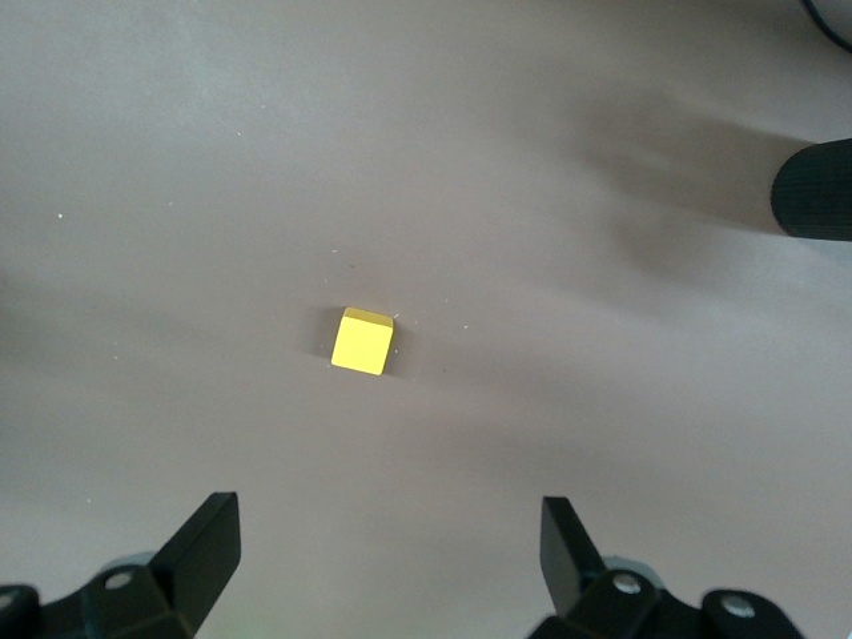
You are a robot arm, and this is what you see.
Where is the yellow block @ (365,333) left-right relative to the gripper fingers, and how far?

Left by 4.6 centimetres.

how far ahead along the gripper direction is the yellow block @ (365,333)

Roughly 32.7 centimetres.

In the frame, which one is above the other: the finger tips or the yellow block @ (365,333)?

The yellow block @ (365,333).

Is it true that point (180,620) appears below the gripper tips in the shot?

Yes.

